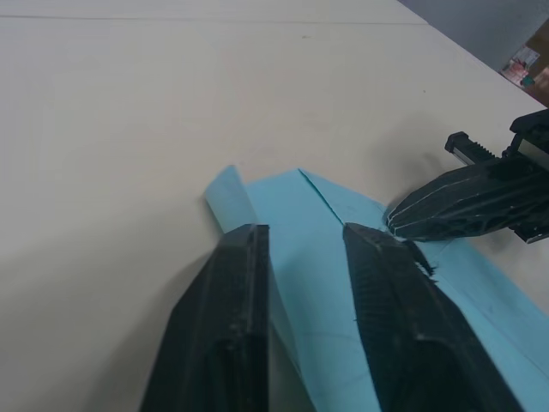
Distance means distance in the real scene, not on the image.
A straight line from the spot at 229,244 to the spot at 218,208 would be 1.7 in long.
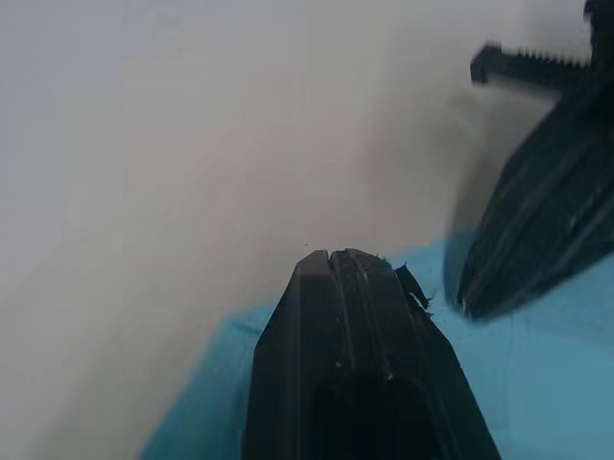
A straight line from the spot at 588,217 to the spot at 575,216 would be 0.1 in long.
